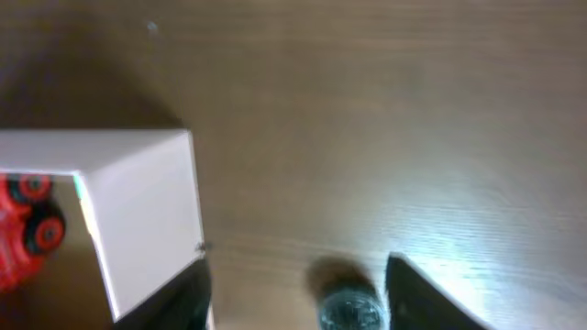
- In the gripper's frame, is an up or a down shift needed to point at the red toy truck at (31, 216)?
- Down
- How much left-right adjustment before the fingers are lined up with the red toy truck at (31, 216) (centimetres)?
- Left by 20 cm
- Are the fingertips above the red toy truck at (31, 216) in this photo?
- No
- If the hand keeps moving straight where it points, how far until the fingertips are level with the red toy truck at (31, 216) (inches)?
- 4 in
